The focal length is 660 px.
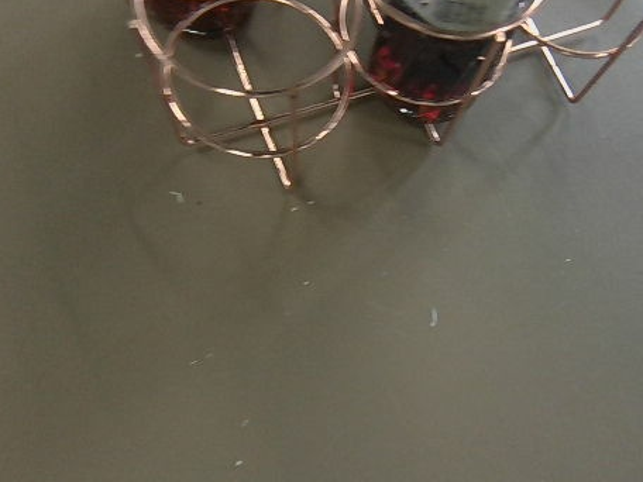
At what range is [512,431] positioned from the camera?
1.071 ft

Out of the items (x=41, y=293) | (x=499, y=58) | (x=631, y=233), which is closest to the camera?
(x=499, y=58)

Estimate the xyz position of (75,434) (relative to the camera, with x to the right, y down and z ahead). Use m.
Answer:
(-0.114, 0.090, 0.317)

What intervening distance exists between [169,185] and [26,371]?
11.3cm

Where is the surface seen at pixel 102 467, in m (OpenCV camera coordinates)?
(-0.101, 0.105, 0.314)

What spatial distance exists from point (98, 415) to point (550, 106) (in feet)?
0.97

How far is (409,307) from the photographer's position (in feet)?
1.12

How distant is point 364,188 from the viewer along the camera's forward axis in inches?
14.12

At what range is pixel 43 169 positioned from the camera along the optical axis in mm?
351

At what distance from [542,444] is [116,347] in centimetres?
21.7

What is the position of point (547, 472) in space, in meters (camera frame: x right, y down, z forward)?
(0.113, 0.116, 0.322)

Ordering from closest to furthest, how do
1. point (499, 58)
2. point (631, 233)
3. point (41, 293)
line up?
point (499, 58) → point (41, 293) → point (631, 233)

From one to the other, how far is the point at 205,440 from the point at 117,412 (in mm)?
43

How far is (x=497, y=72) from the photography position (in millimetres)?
319

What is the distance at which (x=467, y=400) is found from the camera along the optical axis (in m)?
0.33

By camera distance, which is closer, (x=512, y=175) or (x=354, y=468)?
(x=354, y=468)

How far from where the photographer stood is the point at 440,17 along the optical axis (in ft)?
0.86

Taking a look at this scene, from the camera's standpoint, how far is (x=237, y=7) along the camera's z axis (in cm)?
36.8

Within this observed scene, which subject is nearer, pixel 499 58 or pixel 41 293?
pixel 499 58

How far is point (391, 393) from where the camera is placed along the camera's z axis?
32.9 cm

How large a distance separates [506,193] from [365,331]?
0.11m

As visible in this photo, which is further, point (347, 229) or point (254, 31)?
point (254, 31)

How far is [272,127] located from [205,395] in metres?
0.15
